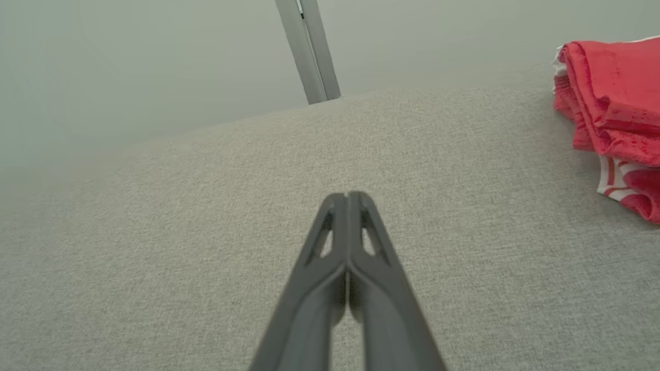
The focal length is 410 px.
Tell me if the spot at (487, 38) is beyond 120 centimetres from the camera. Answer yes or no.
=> no
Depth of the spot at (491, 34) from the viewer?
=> 73.7 centimetres
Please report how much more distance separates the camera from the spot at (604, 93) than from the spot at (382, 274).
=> 15.4 centimetres
